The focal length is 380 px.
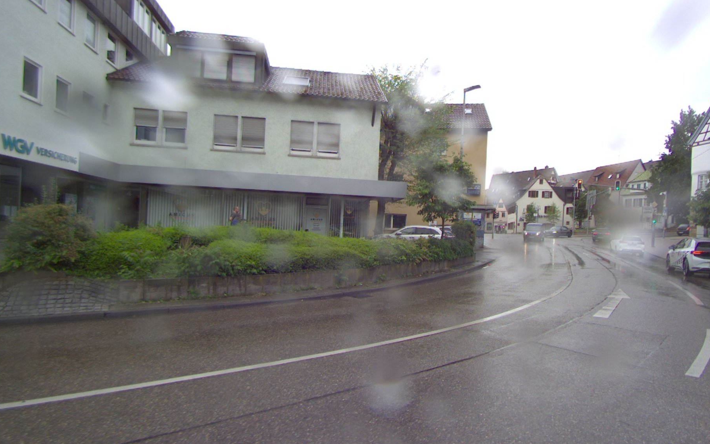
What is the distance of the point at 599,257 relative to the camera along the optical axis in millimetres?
40900

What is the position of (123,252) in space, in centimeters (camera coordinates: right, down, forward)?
(-452, 58, 758)

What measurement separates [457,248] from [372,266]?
5895 mm

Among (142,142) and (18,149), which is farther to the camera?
(142,142)

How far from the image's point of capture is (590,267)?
16041 mm

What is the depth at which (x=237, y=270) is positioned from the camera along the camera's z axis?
28.3 feet

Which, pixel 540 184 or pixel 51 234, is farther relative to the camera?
pixel 540 184

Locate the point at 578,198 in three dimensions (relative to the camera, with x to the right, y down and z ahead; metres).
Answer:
(35.74, -3.60, 61.07)

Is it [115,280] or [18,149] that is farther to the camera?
[18,149]

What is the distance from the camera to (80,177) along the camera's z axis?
15.0 metres

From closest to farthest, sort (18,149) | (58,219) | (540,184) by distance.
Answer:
(58,219), (18,149), (540,184)

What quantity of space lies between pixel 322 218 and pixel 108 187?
29.4 ft

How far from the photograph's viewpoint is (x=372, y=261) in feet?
36.6

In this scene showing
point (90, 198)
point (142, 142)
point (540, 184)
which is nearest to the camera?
point (90, 198)

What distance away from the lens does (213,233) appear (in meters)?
10.2

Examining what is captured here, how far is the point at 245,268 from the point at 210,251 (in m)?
0.86

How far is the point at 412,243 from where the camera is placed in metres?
12.9

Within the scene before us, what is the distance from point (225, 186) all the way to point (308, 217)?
3.81 m

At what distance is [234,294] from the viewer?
8486 mm

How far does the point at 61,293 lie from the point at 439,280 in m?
10.9

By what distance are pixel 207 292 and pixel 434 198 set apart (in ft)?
29.2

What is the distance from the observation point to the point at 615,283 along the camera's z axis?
37.4 feet

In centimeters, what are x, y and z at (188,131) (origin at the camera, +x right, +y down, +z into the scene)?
(-707, -368, 1651)
